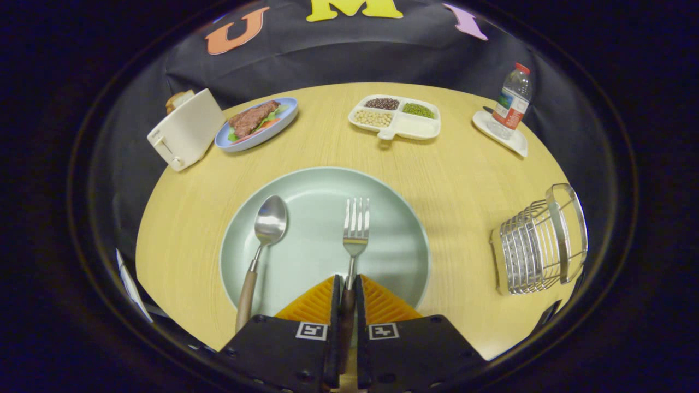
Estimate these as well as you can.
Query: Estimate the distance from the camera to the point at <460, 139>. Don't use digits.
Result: Twenty-five centimetres.
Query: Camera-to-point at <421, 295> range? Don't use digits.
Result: Eleven centimetres.
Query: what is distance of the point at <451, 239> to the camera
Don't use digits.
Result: Sixteen centimetres.
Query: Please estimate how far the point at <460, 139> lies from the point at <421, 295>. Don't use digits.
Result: Twenty-eight centimetres.
